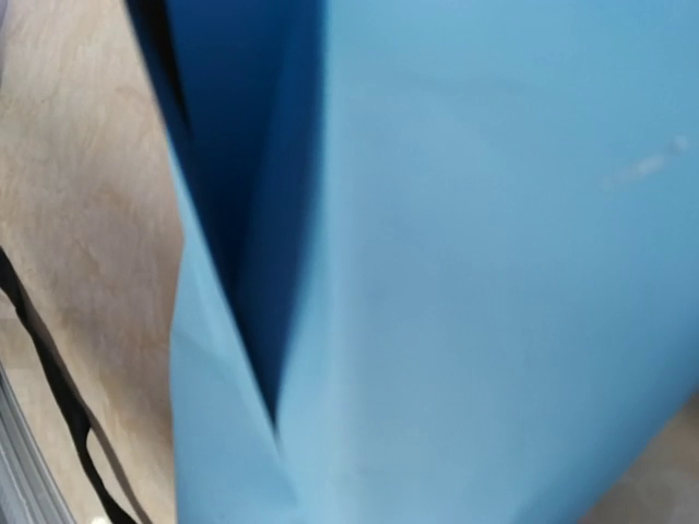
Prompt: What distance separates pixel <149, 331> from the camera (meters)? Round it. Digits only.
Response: 0.29

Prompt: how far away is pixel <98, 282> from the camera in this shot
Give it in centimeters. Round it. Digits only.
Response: 34

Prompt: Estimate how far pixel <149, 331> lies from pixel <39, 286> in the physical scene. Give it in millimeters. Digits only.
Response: 189

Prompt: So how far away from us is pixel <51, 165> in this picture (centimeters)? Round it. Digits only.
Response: 42

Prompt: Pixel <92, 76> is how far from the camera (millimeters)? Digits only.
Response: 374

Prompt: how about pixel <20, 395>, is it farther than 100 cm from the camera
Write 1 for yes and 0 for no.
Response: 0

